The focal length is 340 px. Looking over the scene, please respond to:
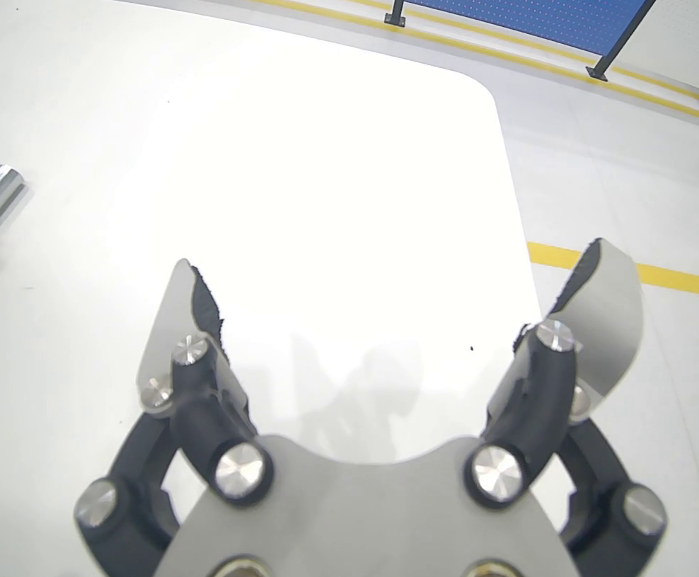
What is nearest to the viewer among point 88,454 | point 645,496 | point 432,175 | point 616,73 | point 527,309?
point 645,496

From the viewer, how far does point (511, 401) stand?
0.076 metres

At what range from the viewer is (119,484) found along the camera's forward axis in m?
0.076

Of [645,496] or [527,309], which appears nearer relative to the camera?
[645,496]

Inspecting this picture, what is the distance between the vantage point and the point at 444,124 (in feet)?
1.089

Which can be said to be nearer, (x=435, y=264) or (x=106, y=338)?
(x=106, y=338)

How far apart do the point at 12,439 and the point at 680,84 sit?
346.1cm

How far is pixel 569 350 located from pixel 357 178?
0.239 metres

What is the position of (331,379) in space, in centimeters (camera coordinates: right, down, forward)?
(-1.0, 5.4, 21.2)

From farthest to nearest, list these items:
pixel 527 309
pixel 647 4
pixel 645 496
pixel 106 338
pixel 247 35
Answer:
1. pixel 647 4
2. pixel 247 35
3. pixel 527 309
4. pixel 106 338
5. pixel 645 496

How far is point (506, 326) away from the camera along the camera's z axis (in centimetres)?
23.9

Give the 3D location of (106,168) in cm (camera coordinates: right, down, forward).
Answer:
(-18.8, -9.2, 25.8)

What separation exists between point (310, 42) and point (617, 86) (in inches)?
105.38

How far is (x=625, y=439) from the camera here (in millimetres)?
960

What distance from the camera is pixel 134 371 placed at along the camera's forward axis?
20.2cm

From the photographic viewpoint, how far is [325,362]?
0.216 metres

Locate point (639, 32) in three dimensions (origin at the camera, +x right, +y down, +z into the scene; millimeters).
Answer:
(1847, -1605, 1740)

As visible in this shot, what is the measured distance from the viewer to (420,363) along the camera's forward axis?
22.2 cm

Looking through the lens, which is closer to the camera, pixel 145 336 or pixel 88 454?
pixel 88 454

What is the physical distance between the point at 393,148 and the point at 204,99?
18.5cm

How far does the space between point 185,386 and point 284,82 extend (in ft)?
1.123

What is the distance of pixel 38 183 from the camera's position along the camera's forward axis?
24.6 cm

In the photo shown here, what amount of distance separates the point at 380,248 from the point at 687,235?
1.898 metres
